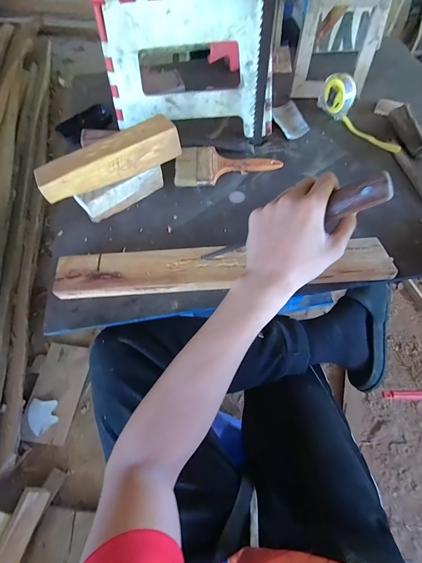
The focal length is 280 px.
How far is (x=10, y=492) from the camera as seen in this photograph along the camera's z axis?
0.891 meters

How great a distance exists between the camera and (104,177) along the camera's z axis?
412 mm

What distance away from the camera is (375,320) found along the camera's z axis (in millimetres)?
556

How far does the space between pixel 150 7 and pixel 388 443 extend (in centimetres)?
127.4

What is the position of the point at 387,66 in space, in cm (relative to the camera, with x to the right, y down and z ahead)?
(39.2, -47.6, 63.7)

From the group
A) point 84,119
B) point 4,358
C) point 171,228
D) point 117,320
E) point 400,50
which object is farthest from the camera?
point 4,358

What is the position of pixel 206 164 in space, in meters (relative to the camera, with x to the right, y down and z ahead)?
(-0.007, -0.206, 0.504)

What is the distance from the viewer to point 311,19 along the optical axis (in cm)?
51.5

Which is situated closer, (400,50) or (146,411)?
(146,411)

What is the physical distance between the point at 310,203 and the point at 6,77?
1.871 metres

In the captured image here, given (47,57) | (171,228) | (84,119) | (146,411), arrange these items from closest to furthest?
(146,411) → (171,228) → (84,119) → (47,57)

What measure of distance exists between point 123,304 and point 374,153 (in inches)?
20.46

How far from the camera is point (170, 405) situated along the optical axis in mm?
284

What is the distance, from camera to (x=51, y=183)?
1.240 ft

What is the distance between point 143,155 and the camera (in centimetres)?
42.1

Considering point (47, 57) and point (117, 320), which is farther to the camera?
point (47, 57)

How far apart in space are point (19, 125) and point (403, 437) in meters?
2.134

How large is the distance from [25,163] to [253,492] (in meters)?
1.684

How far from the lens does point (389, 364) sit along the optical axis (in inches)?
41.46

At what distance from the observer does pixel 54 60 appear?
6.372 feet

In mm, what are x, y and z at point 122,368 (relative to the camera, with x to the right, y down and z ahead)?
(-128, 126, 400)

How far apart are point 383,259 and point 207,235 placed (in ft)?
0.843
